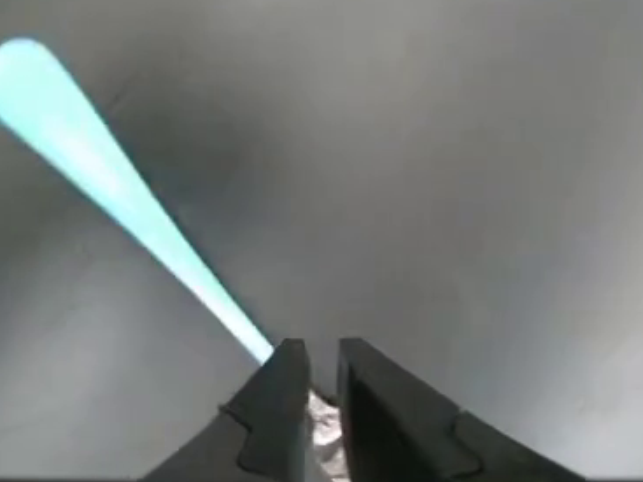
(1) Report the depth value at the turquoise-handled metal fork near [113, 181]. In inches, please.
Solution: 5.6 in from the camera.
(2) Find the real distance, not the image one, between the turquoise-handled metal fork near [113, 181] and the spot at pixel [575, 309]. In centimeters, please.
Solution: Roughly 16.4 cm in a straight line.
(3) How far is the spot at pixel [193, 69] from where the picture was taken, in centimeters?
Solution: 14.5 cm.
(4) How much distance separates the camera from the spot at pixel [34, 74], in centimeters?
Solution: About 13.1 cm.
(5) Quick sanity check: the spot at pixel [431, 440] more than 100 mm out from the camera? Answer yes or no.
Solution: No
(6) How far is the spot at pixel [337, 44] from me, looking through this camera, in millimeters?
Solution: Estimated at 156 mm.
